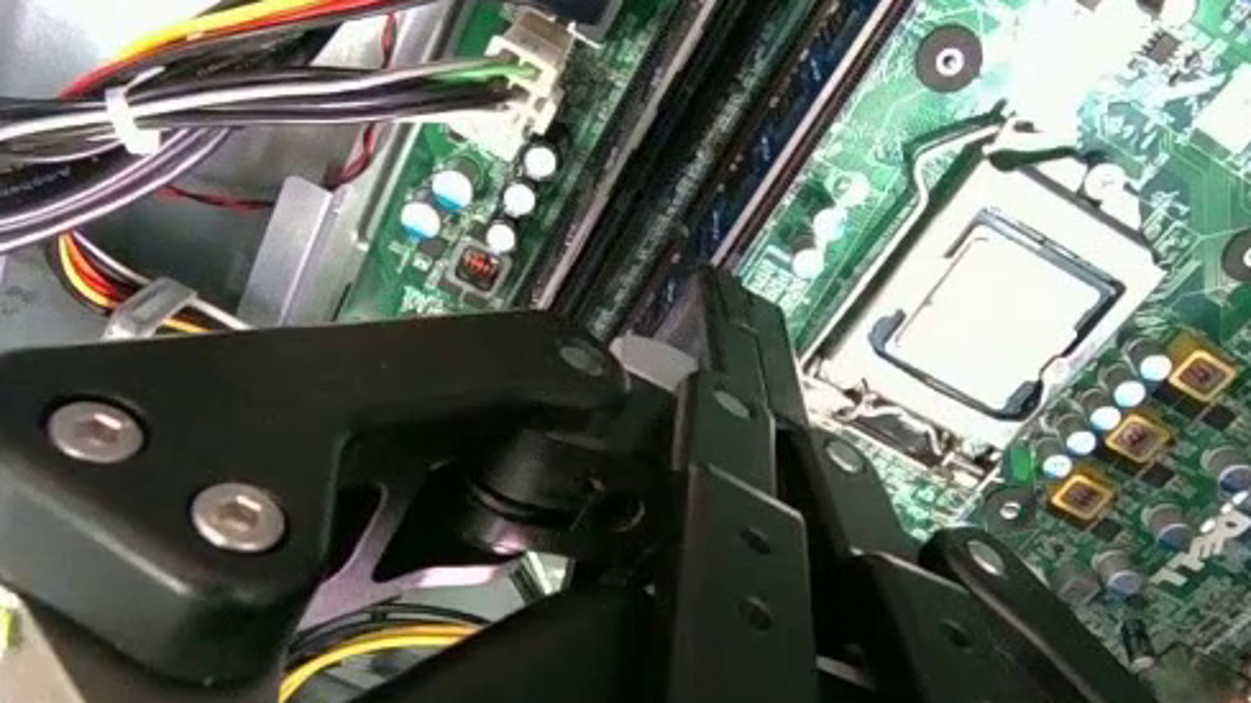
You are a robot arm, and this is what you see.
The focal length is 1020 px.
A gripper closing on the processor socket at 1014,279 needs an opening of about 6.4 cm.
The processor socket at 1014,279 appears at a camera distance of 20.0 cm.
